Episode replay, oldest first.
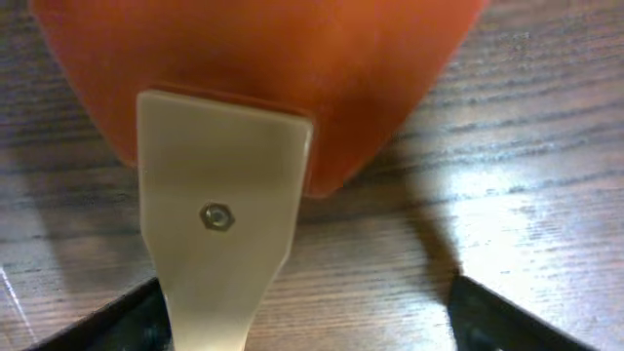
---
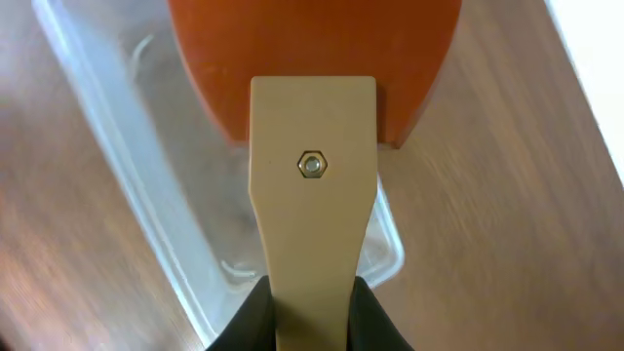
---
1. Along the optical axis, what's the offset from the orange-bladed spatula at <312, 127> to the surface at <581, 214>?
By about 14.3 inches.
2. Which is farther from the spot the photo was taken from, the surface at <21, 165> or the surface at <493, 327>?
The surface at <493, 327> is further away.
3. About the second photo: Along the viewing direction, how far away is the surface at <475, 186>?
Depth: 15.9 inches.
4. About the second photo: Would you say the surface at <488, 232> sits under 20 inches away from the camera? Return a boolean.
True
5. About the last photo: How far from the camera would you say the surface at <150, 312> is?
13.3 inches, roughly.
